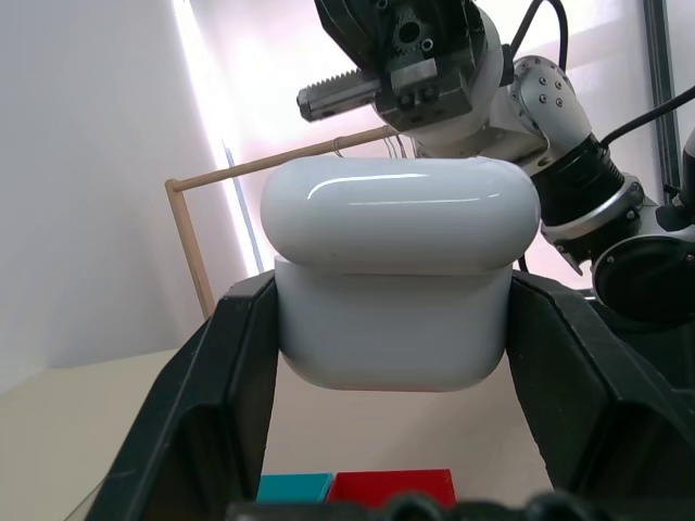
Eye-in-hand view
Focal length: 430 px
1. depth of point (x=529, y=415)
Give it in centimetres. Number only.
8.1
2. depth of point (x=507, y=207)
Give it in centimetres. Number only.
7.3
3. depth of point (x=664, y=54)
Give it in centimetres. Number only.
104.6
